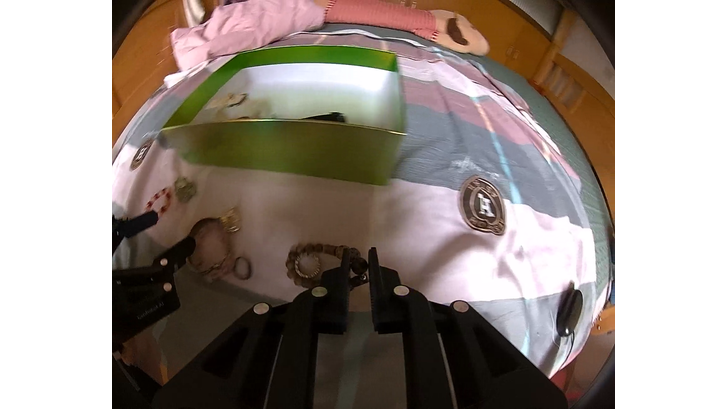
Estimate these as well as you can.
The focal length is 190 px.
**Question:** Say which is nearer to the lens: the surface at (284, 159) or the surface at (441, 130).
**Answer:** the surface at (284, 159)

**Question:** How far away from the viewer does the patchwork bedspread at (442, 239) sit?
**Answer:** around 17.4 cm

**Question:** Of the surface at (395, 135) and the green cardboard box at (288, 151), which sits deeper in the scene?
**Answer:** the green cardboard box at (288, 151)

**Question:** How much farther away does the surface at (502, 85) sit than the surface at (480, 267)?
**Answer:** around 27.2 cm

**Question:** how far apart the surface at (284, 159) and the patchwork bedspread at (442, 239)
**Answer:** around 16.8 cm

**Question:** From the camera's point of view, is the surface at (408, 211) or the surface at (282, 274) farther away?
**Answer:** the surface at (408, 211)

